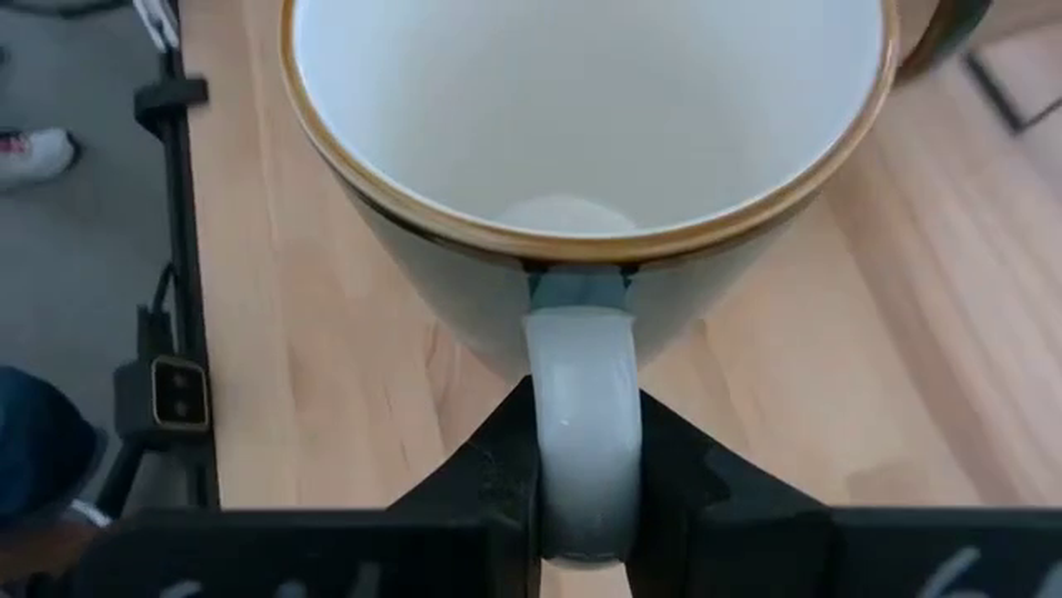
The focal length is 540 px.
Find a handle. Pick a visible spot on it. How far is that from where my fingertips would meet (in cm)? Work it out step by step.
Where the fingertips would meet: pixel (584, 394), depth ≈ 10.9 cm
Handle: pixel (581, 338), depth ≈ 7.8 cm
Ahead = object depth - fingertip depth = 7.8 - 10.9 = -3.1 cm
Right of the fingertips ≈ -0.3 cm
Down from the fingertips ≈ -1.3 cm
Straight-line distance = √(ahead² + right² + down²) = √((-3.1)² + (-0.3)² + (-1.3)²) = 3.4 cm
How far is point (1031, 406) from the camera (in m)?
0.329
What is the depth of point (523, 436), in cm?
7.7
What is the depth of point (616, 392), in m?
0.076
